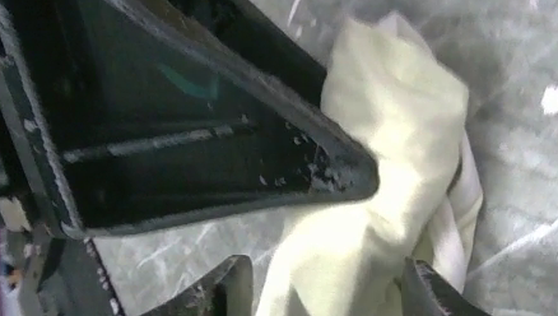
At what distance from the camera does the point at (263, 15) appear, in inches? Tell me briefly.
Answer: 6.8 inches, roughly.
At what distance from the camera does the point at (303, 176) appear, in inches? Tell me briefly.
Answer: 5.9 inches, roughly.
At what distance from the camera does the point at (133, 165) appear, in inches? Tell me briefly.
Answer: 6.1 inches, roughly.
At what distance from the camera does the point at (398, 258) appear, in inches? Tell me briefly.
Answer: 5.8 inches, roughly.
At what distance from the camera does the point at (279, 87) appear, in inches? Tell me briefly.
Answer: 5.6 inches, roughly.
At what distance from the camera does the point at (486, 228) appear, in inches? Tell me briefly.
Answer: 5.8 inches, roughly.
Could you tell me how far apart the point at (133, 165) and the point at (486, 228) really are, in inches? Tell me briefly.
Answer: I'd say 3.9 inches.
